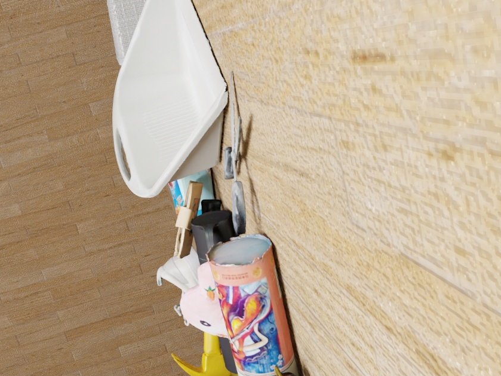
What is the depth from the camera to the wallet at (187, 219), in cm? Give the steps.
Edge pixels: (193, 181), (179, 258)
Physical size across the line of sight ~ 11.7 cm
Size in the image = sqrt((193 - 179)**2 + (258 - 181)**2) = 78 px
Focal length ~ 550 px
Distance = focal length * physical size / size in the image = 550 * 11.7 / 78 = 82.5 cm
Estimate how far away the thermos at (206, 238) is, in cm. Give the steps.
Edge pixels: (210, 211), (236, 373)
Physical size across the line of sight ~ 24.0 cm
Size in the image = sqrt((236 - 210)**2 + (373 - 211)**2) = 164 px
Distance = focal length * physical size / size in the image = 550 * 24.0 / 164 = 80.5 cm
